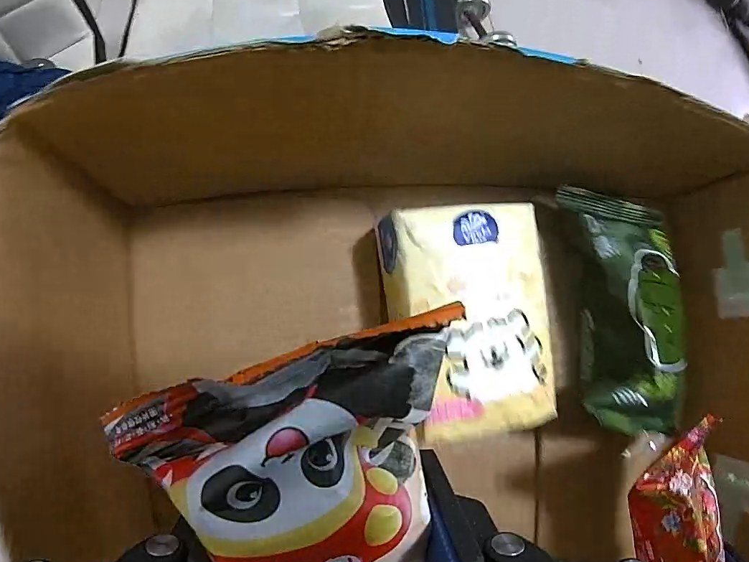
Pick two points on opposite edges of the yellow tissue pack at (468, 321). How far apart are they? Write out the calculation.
Physical size: about 9.6 cm
Edges: (453, 205), (484, 434)
Size in pixels = sqrt((484 - 453)^2 + (434 - 205)^2) = 231 px
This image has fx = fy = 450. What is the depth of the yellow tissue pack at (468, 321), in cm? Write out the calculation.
Distance from the camera = focal length * physical size / size in pixels = 450 * 9.6 / 231 = 18.7 cm
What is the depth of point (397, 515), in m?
0.083
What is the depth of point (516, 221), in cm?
17.5
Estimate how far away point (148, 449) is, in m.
0.079
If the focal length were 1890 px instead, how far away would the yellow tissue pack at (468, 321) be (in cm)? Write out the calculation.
Distance from the camera = focal length * physical size / size in pixels = 1890 * 9.6 / 231 = 78.5 cm
